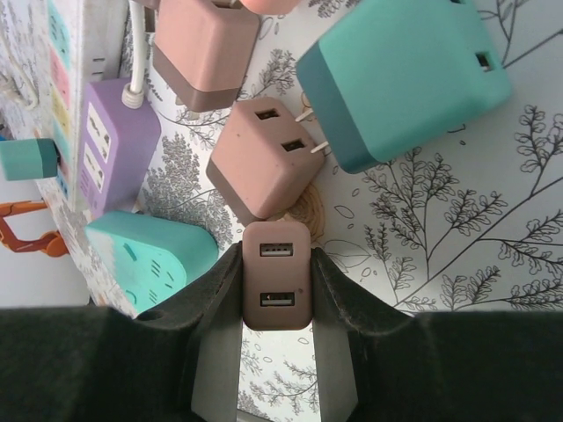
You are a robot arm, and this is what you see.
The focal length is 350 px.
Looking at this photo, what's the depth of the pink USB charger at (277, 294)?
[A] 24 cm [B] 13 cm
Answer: [B]
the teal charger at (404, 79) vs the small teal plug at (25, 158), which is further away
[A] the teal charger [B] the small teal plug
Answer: [B]
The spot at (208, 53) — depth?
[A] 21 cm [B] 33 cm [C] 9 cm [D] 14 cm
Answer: [D]
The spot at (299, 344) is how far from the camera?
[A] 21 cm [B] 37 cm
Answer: [A]
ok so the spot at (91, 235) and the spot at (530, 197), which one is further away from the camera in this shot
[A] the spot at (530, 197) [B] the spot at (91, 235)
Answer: [B]
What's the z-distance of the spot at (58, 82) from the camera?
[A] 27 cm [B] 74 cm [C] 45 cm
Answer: [A]
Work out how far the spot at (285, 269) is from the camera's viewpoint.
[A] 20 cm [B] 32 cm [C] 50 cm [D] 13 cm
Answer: [D]
